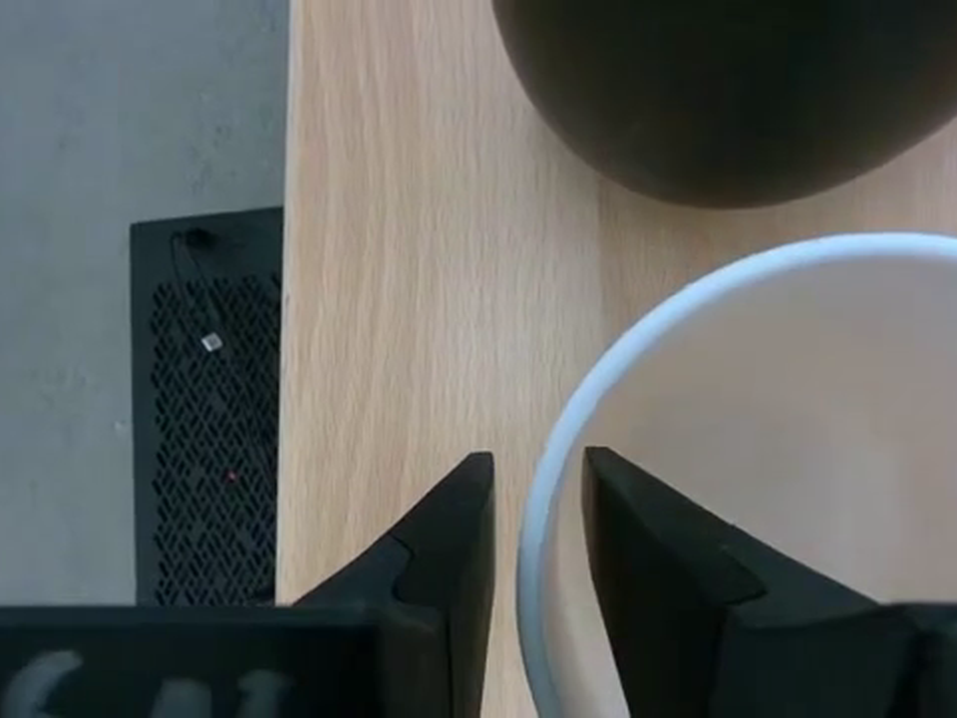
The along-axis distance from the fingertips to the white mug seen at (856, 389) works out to 2.4 cm.
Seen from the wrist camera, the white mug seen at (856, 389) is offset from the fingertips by 6.7 cm right.
